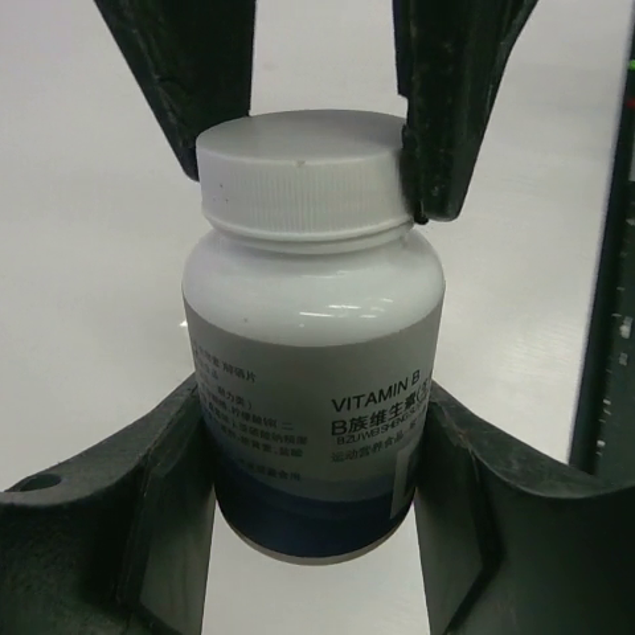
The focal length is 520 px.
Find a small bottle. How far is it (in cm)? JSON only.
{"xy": [312, 357], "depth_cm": 8.2}
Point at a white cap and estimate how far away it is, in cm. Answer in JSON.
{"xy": [299, 166], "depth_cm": 7.2}
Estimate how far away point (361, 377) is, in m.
0.09
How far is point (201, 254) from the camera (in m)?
0.09
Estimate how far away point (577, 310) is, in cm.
39.9
